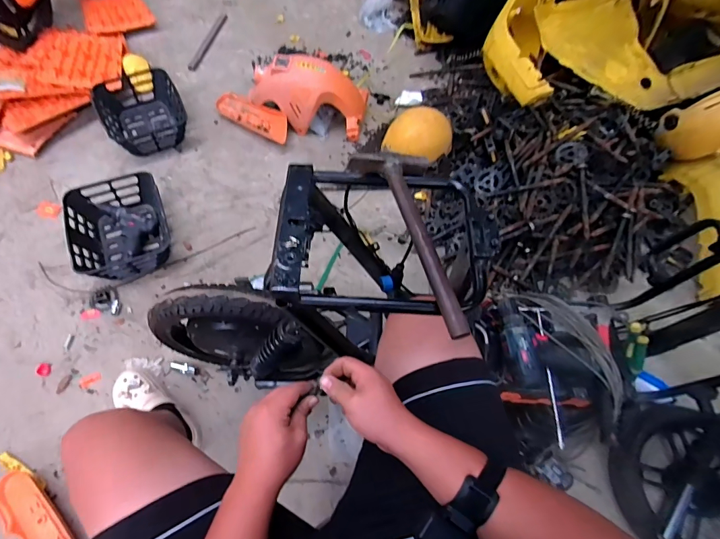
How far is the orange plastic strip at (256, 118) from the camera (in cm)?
149.3
